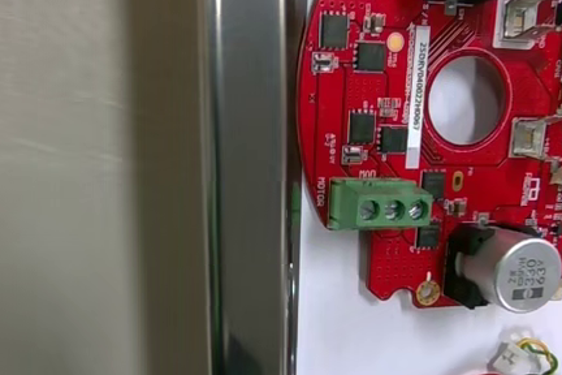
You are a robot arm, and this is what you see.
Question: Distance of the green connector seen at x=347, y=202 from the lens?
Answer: roughly 4.3 in

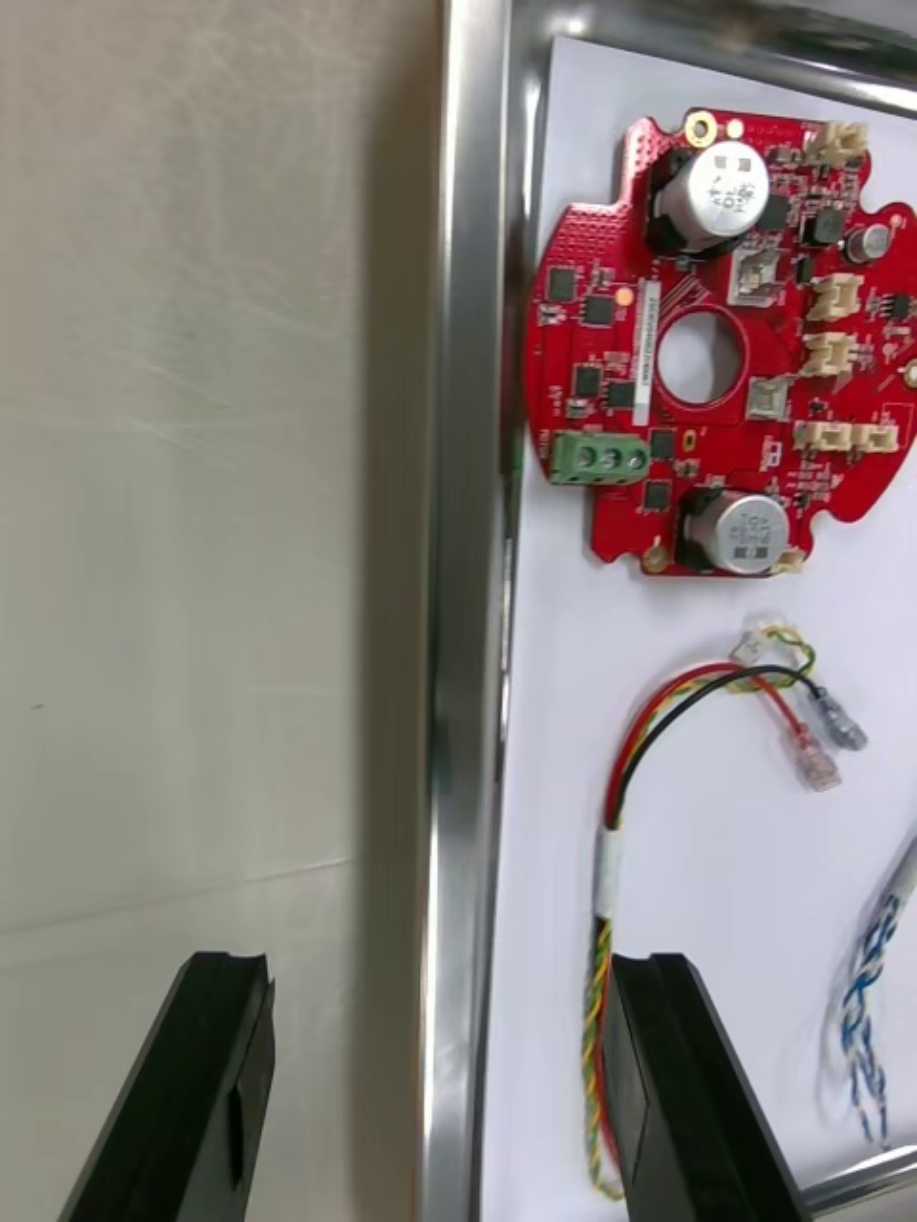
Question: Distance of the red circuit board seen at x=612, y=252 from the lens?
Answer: roughly 5.8 in

